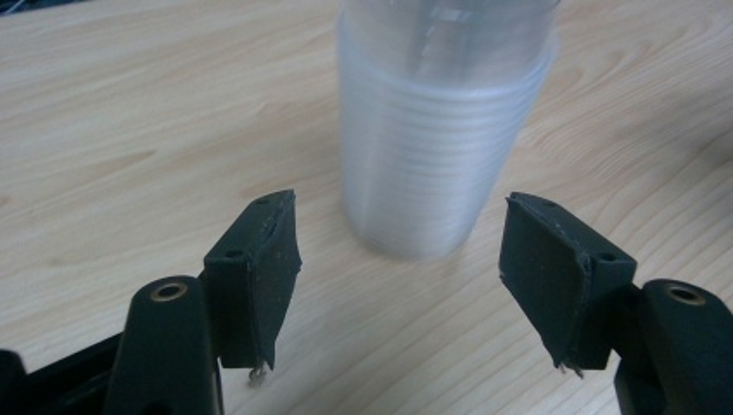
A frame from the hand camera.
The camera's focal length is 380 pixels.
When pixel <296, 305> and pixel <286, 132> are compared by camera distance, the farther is pixel <286, 132>.
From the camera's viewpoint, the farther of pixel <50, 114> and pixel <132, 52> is pixel <132, 52>.
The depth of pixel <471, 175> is 137mm.
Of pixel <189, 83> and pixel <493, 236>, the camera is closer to pixel <493, 236>.
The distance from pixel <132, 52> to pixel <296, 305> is 233mm.
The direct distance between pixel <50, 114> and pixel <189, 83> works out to 82mm.
